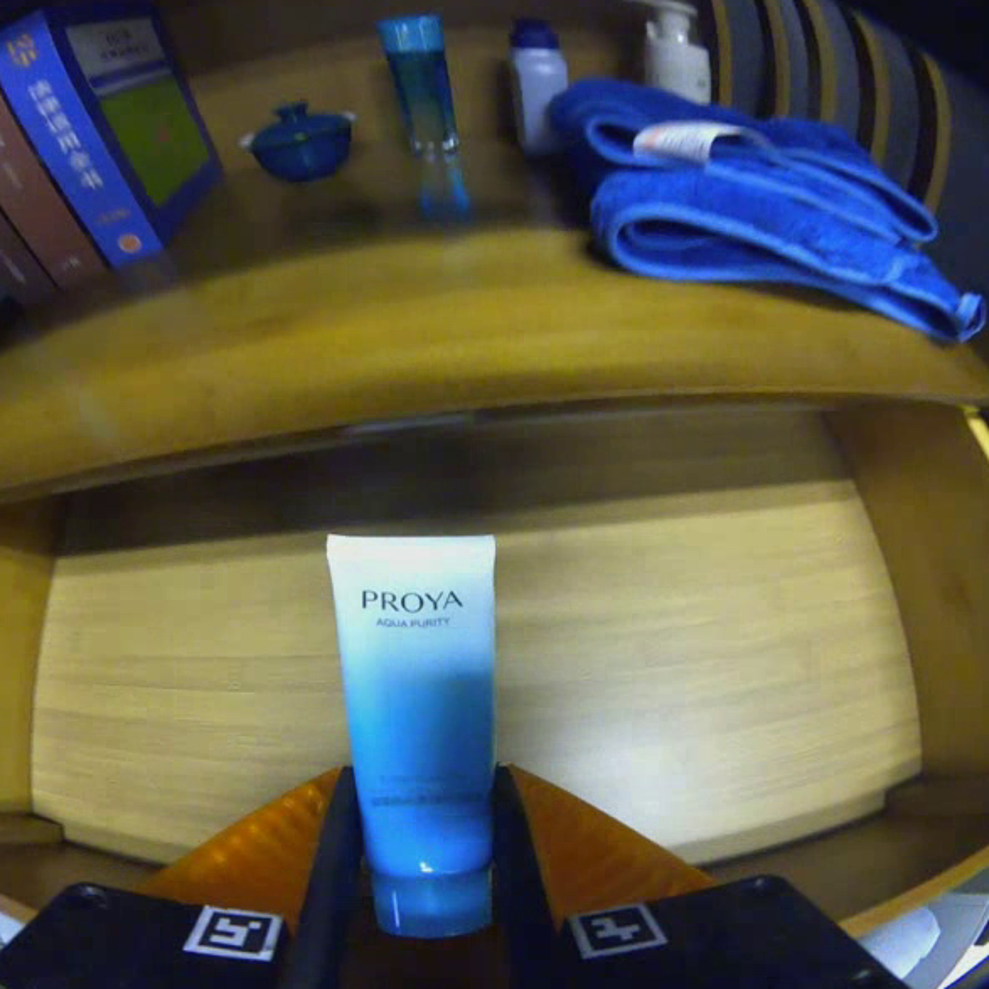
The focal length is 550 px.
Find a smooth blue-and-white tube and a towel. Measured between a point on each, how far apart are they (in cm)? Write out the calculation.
Smooth blue-and-white tube: pixel (411, 580), depth ≈ 12.3 cm
Towel: pixel (757, 209), depth ≈ 13.0 cm
Offset in the image plane ≈ 19.0 cm
Depth offset = 13.0 - 12.3 = 0.7 cm
Total distance = √(offset in the image plane² + depth offset²) = √(19.0² + 0.7²) = 19.0 cm
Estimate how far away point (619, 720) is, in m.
0.232
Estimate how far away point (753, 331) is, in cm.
16.2
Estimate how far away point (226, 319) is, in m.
0.198
